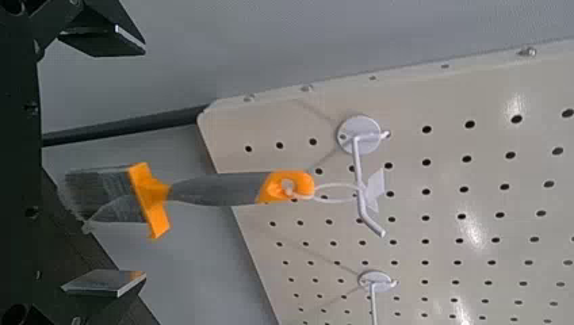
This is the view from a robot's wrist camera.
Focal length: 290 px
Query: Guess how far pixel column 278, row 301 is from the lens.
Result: I'd say 14.5 inches.
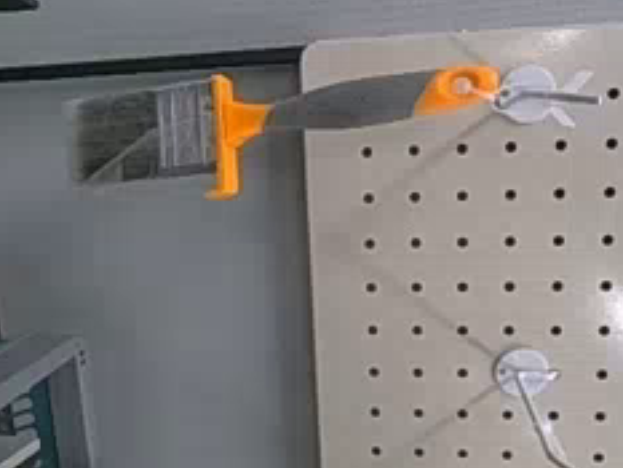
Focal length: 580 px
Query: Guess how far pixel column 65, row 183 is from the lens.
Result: I'd say 16.8 inches.
